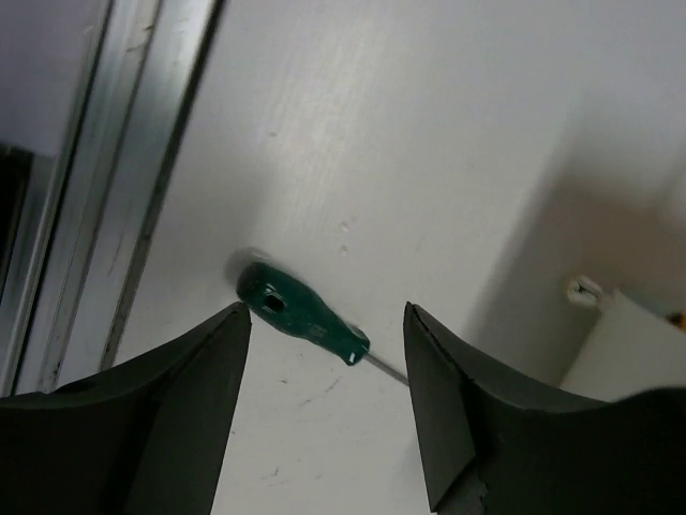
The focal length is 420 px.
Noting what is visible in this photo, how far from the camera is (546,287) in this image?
1.051ft

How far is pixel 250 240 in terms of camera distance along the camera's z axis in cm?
23.9

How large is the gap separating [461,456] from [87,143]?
0.20 metres

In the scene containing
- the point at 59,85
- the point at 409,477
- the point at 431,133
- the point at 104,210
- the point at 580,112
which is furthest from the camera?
the point at 409,477

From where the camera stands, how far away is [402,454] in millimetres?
344

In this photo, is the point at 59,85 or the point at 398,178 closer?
the point at 59,85

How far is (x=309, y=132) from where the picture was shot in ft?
0.74

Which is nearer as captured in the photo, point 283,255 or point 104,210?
point 104,210

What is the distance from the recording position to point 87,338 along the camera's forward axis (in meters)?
0.23

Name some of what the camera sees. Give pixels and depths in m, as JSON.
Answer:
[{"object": "green-handled screwdriver", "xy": [296, 309], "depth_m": 0.238}]

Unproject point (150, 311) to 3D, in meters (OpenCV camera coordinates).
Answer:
(-0.109, 0.027, 0.237)

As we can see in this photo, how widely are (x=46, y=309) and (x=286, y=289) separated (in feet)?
0.41

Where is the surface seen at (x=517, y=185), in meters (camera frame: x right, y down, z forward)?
(0.115, -0.052, 0.277)

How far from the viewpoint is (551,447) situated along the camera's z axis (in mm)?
50

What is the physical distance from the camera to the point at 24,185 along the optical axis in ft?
0.63

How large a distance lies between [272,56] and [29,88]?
4.19 inches

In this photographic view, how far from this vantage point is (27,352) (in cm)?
22.3

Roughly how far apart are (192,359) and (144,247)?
0.496 ft
